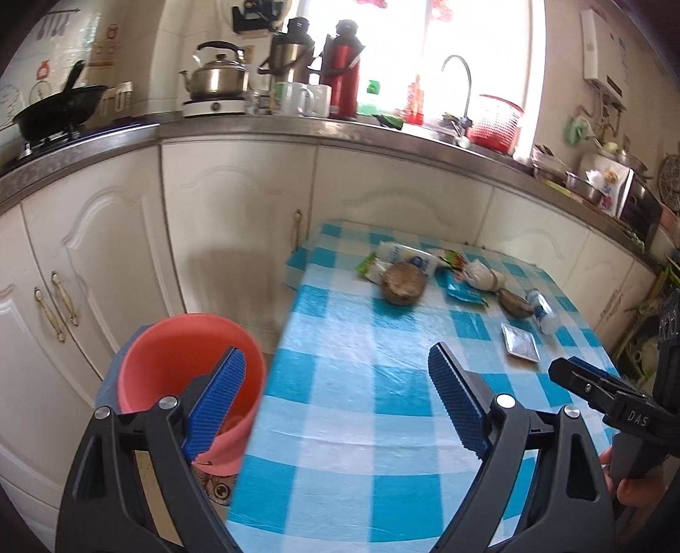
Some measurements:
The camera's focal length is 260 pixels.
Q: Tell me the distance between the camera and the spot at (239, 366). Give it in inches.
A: 4 inches
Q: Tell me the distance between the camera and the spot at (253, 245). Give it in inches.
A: 25 inches
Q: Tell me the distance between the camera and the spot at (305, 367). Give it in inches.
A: 9 inches
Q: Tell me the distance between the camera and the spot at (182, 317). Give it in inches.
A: 14 inches
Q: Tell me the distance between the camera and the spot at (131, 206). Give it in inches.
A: 18 inches
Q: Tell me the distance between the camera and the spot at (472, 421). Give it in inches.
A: 3 inches
